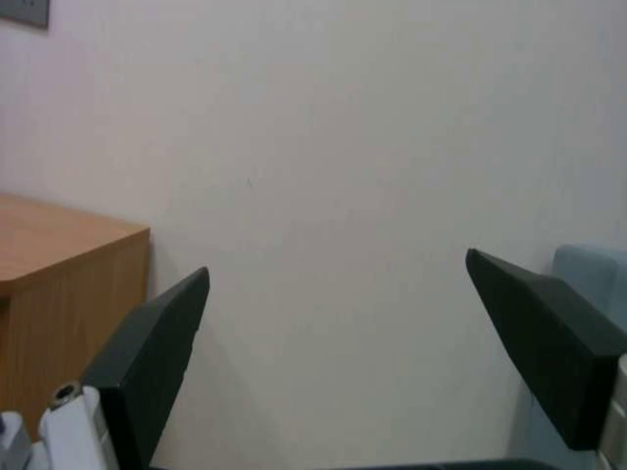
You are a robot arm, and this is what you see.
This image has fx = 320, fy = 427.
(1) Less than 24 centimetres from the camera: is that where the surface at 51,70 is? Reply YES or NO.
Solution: NO
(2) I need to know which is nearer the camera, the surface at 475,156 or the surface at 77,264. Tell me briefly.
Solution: The surface at 77,264 is closest.
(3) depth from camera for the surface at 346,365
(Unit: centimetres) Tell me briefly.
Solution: It's about 70.0 centimetres away.
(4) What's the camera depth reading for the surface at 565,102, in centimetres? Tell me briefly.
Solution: It's roughly 65.0 centimetres from the lens.
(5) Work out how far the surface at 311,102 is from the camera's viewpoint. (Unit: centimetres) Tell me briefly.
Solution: 61.9 centimetres, roughly.
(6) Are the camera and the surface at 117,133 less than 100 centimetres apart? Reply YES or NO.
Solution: YES
